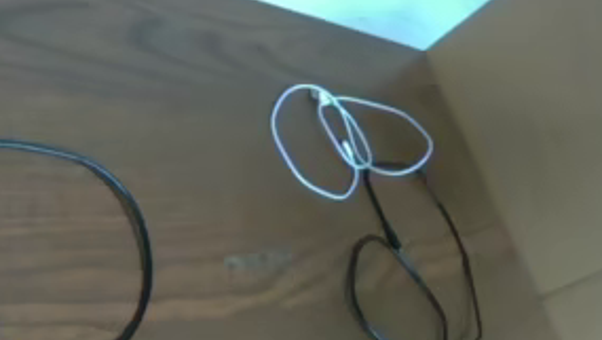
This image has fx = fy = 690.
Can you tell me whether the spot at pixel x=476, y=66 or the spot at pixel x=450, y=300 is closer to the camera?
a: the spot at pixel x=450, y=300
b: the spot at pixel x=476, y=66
a: the spot at pixel x=450, y=300
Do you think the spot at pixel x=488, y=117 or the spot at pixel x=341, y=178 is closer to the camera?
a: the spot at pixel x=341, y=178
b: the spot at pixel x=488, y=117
a: the spot at pixel x=341, y=178
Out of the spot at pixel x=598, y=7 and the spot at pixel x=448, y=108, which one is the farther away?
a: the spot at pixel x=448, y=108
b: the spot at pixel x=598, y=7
a: the spot at pixel x=448, y=108
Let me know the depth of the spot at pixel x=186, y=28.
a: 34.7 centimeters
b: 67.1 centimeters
b: 67.1 centimeters
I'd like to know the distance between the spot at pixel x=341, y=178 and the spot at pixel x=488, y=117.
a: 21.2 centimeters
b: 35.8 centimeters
b: 35.8 centimeters
